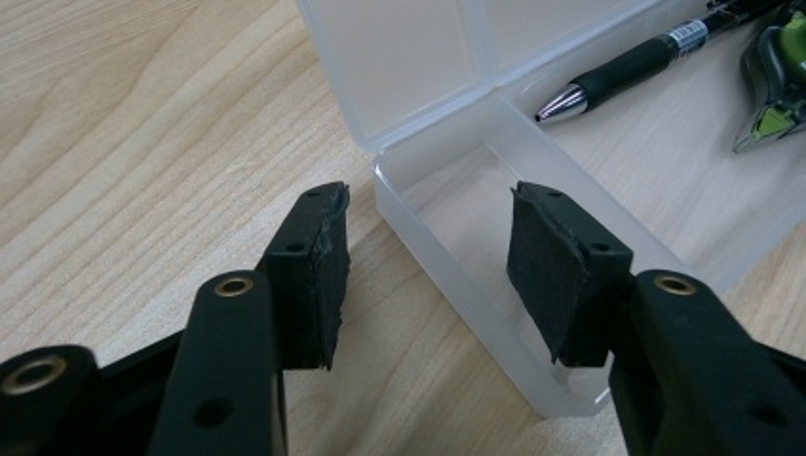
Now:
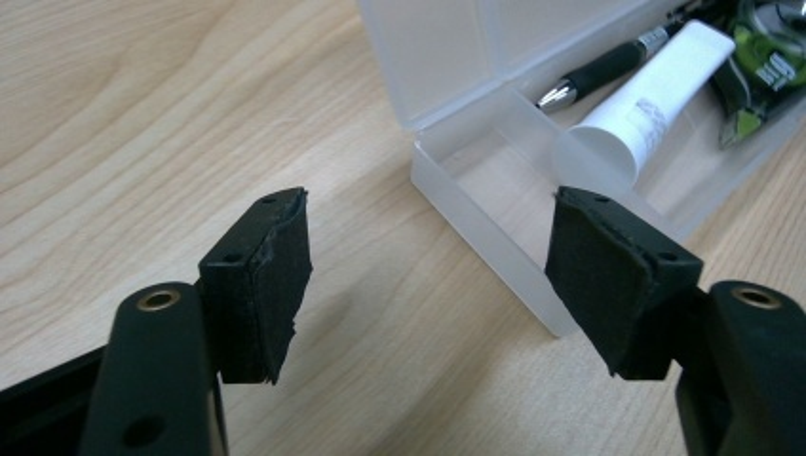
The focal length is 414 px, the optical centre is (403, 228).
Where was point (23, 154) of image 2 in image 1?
out of view
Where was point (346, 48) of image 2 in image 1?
[315, 68]
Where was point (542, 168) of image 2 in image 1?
hidden
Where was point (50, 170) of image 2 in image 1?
out of view
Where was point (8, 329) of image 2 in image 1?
out of view
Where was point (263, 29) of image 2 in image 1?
[215, 52]
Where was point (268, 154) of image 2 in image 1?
[223, 211]
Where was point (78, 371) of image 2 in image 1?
on the gripper
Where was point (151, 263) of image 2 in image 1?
hidden
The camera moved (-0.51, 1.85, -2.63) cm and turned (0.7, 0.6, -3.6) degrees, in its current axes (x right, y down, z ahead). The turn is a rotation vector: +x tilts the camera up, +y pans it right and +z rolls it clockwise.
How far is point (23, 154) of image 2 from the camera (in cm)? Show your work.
In image 1: out of view, so can't triangulate
Depth ≈ 13.1 cm
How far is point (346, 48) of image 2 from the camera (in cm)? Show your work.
In image 1: (315, 68)
Lens distortion: small
Corrected for the turn = (315, 68) rotated by (-0.7, -0.6, 3.6) degrees = (321, 68)
Shift in x = 321 - 346 = -25 px
Pixels from centre = 321 - 403 = -82 px
Depth = (focal length × move right - pixels from centre × move ahead) / shift = (414 × (-0.51) - (-82) × (-2.63)) / (-25) = (-211.14 - 215.66) / (-25) = -426.8 / (-25) = 17.1 cm
